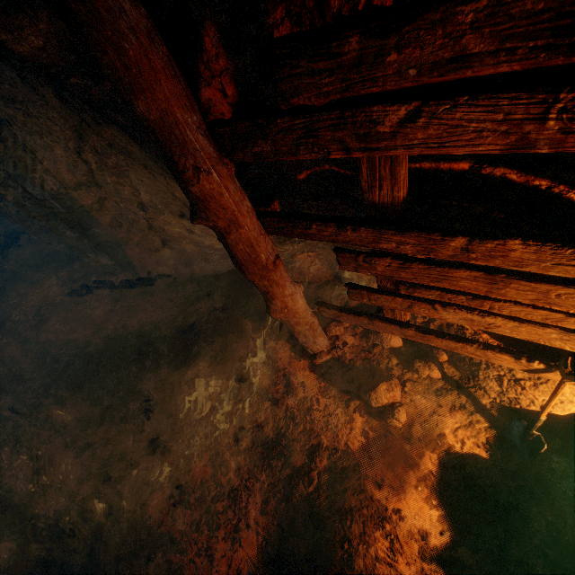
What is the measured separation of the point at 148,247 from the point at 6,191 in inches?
93.3

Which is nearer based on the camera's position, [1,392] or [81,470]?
[81,470]

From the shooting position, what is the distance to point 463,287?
1.87 metres

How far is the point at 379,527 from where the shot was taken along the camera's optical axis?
105 inches

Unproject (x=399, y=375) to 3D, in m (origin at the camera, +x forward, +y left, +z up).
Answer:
(3.47, -1.35, -1.07)

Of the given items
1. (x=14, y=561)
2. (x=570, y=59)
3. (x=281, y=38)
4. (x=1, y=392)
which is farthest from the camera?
(x=1, y=392)

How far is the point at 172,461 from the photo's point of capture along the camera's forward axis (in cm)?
383

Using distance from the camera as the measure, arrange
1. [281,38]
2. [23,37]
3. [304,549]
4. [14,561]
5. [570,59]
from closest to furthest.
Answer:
1. [570,59]
2. [281,38]
3. [23,37]
4. [304,549]
5. [14,561]

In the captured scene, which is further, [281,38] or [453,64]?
[281,38]

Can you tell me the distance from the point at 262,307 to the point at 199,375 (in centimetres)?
141

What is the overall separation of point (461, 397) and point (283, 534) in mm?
2396

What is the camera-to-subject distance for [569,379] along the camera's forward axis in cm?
207

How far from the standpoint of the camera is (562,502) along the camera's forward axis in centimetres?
245

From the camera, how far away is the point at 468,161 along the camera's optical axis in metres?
1.70

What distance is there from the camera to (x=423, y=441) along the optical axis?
9.87ft

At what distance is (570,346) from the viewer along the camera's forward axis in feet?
6.18

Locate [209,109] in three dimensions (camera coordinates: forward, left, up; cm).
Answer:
(183, 49, 113)

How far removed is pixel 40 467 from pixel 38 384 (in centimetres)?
176

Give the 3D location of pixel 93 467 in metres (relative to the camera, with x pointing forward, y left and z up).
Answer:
(4.17, 2.81, -2.61)

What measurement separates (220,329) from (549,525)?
4232 mm

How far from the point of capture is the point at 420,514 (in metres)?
2.62

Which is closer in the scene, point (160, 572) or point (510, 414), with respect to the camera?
point (510, 414)

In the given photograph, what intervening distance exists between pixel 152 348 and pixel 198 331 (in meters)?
0.96
